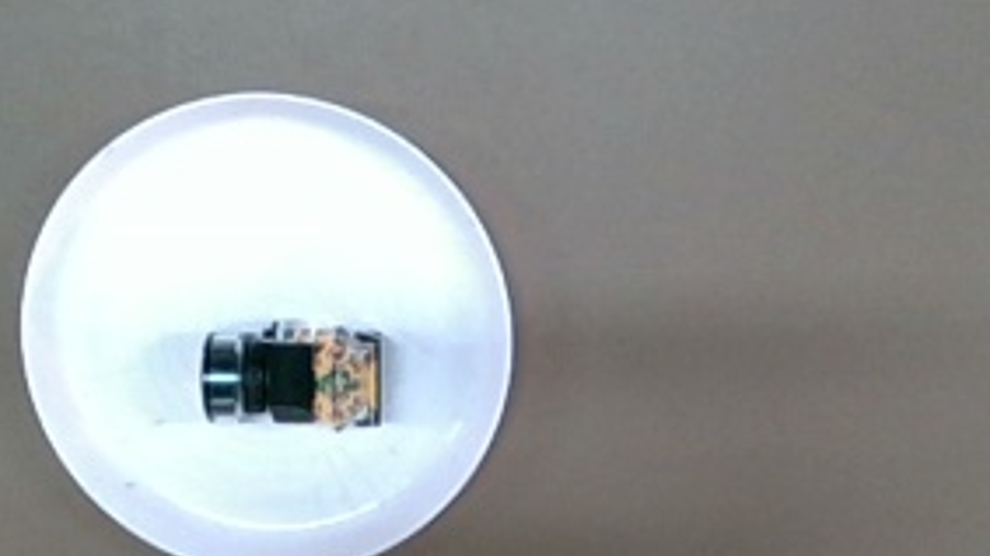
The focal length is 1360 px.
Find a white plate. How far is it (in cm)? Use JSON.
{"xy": [236, 215], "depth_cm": 51.1}
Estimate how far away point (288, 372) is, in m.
0.498
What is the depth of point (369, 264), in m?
0.517
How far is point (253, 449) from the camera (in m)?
0.534
